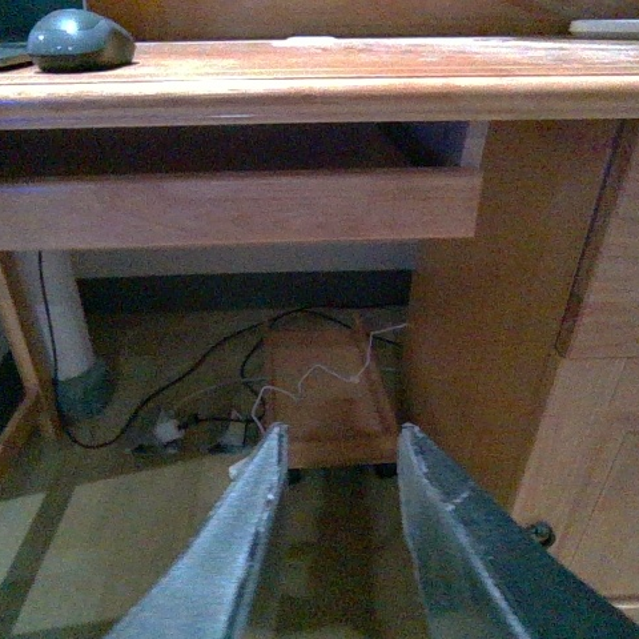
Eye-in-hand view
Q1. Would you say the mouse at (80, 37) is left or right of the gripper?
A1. left

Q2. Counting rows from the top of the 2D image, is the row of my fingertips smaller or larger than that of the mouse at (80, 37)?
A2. larger

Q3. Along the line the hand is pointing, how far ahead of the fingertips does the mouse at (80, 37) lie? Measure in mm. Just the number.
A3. 354

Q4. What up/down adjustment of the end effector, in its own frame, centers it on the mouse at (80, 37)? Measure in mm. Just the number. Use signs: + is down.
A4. -60

